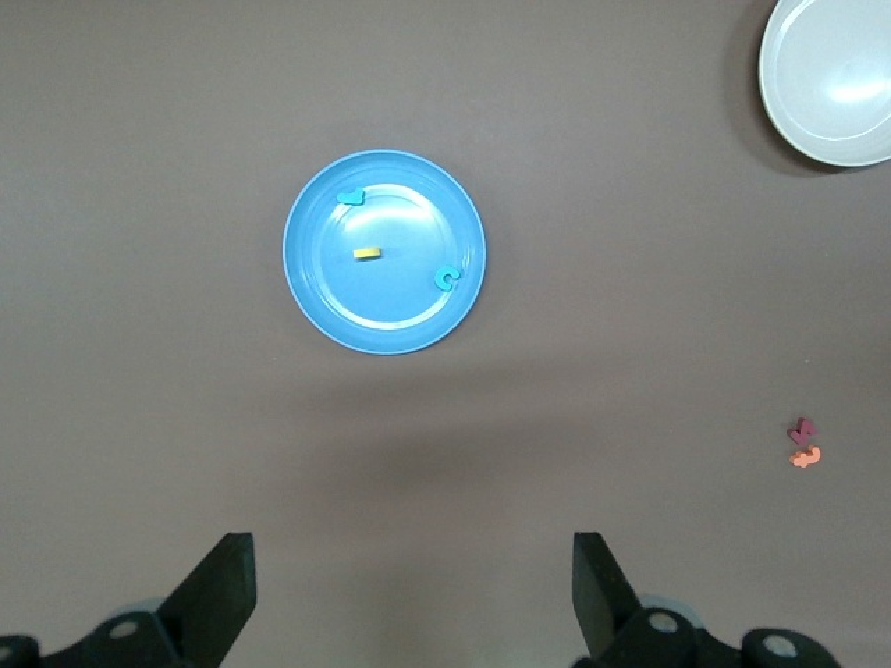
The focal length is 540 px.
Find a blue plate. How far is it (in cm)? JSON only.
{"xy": [384, 240], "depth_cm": 53.9}
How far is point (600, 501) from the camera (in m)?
0.595
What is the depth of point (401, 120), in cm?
52.7
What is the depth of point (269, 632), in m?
0.608
